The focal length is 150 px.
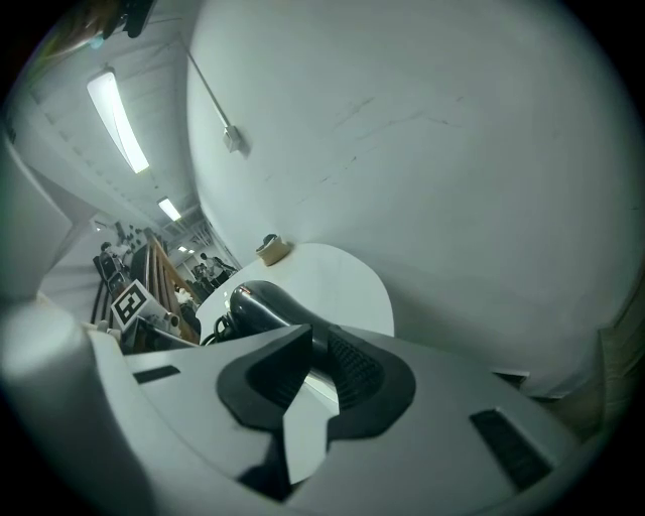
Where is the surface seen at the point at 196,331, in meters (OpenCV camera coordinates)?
(-2.057, 1.262, 1.899)

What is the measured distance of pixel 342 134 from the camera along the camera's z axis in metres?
0.291

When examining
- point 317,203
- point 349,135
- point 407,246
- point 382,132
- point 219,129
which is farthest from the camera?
point 219,129

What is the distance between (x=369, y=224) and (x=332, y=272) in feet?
0.579

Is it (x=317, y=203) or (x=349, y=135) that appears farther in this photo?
(x=317, y=203)

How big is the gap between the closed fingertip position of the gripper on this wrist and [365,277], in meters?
0.152

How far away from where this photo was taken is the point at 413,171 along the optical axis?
246 millimetres

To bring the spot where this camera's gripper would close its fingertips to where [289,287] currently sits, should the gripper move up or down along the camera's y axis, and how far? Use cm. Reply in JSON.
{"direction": "down", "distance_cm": 3.1}

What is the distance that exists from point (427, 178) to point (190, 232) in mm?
5489

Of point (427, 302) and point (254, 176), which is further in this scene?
point (254, 176)

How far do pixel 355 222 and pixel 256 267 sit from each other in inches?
24.16

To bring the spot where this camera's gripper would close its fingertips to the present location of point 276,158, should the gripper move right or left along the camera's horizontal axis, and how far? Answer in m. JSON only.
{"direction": "left", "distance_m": 0.153}

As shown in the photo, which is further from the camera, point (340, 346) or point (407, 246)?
point (407, 246)

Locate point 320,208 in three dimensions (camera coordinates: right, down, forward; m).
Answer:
(-0.004, -0.149, 0.481)

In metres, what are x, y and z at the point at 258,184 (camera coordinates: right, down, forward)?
(-0.303, -0.329, 0.659)

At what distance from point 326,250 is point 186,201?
13.464ft

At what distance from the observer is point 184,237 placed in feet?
12.248

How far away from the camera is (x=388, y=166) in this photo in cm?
27.3

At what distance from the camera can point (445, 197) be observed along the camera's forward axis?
22.9 centimetres

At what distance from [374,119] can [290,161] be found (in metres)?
0.295

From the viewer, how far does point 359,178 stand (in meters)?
0.335

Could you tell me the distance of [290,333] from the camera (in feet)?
0.299

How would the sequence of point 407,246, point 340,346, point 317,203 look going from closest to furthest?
point 340,346 < point 407,246 < point 317,203

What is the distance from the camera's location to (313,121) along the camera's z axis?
0.308 m

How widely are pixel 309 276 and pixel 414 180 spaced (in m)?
0.307

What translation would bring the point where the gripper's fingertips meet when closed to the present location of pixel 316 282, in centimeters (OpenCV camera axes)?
(-0.4, 0.7, 20.7)

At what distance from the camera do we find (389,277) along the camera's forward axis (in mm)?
440
